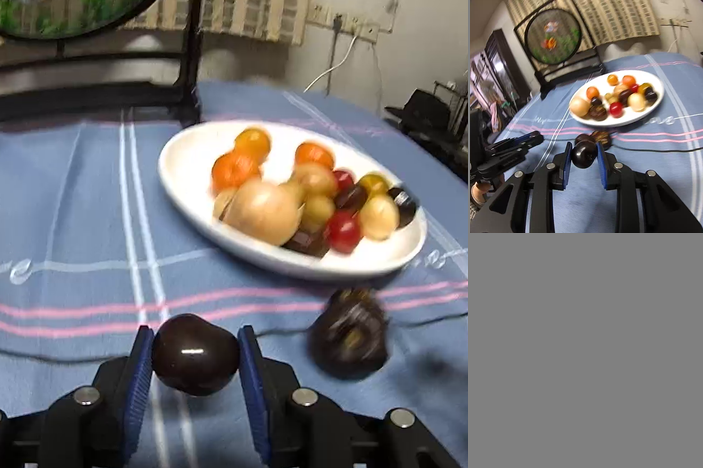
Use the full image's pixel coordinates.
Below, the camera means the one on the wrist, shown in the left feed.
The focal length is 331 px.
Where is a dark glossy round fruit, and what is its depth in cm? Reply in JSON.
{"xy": [195, 363], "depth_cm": 10.7}
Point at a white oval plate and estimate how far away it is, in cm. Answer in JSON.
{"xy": [188, 173], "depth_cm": 30.8}
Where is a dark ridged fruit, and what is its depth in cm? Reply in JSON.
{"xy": [349, 341], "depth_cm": 16.1}
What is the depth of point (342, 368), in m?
0.161
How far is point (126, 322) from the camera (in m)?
0.189
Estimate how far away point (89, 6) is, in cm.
30.6
